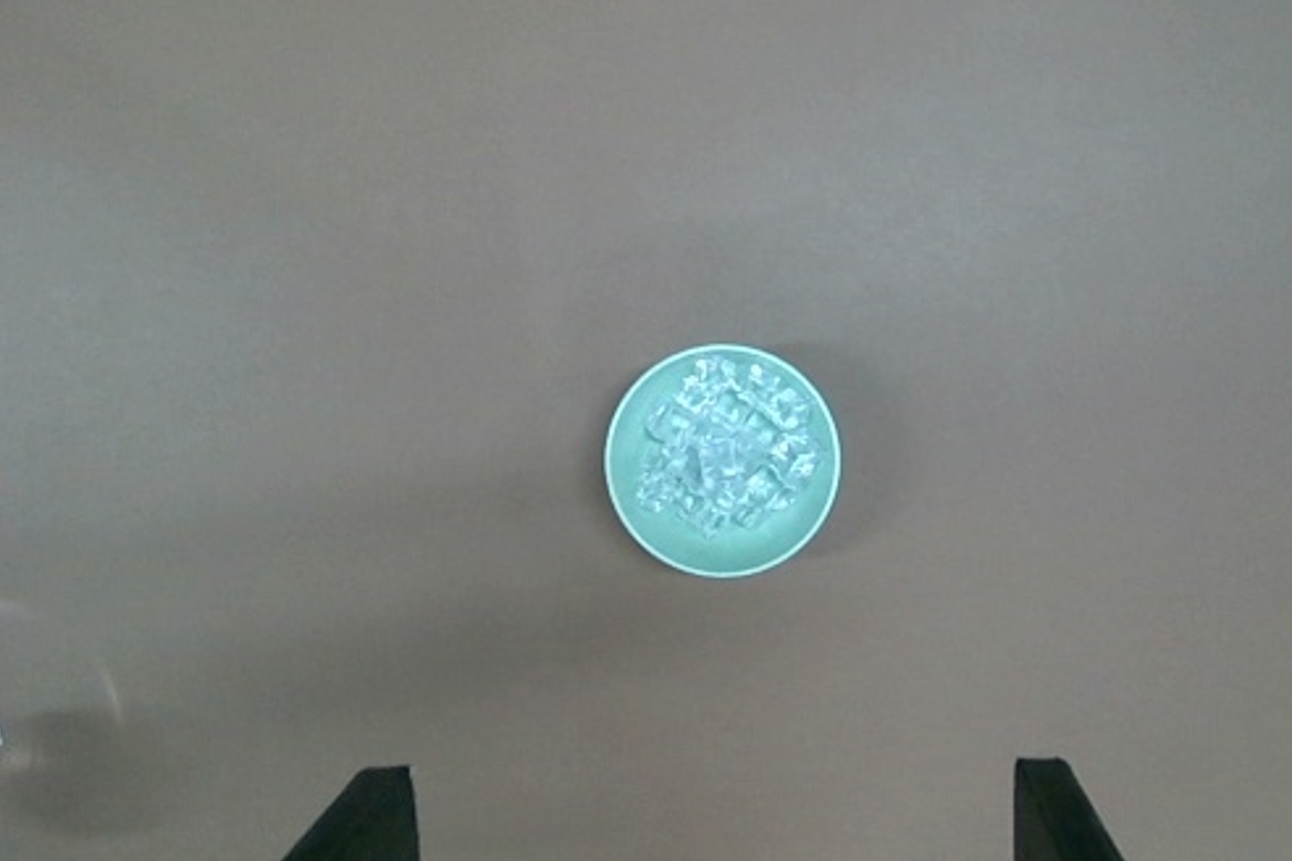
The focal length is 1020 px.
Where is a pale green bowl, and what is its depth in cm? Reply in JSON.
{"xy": [739, 552], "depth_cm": 60.1}
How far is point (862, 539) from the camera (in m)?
0.642
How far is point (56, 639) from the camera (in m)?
0.641
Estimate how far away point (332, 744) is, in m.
0.650
